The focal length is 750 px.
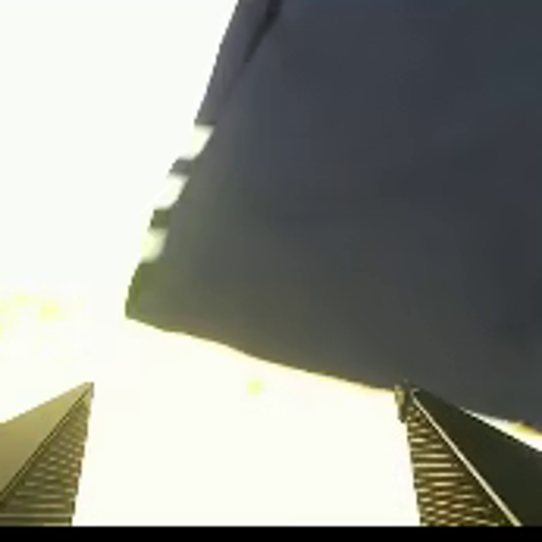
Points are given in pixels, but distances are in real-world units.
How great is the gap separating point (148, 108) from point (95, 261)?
0.06 m

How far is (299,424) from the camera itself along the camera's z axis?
12.25 inches

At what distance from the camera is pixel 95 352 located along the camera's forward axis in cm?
26.9

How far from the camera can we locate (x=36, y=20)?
0.831 ft

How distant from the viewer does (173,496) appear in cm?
28.9

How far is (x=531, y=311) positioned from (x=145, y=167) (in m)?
0.19

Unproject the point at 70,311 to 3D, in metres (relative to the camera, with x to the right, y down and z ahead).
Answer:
(-0.071, 0.015, 0.264)

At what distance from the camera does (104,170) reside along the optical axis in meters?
0.27

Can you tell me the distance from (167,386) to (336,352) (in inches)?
2.82

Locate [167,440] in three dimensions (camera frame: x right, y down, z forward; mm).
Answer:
(-39, 65, 285)

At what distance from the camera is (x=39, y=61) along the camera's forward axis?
0.835ft

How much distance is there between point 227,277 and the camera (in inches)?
11.23

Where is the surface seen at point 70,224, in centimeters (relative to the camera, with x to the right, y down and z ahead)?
(-7.1, -1.7, 26.2)

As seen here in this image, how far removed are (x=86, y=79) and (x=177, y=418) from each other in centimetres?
13.0

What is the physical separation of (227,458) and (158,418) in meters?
0.04

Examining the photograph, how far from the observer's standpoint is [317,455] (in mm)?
317

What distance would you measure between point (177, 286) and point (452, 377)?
13.5cm

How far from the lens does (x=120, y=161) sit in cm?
26.9
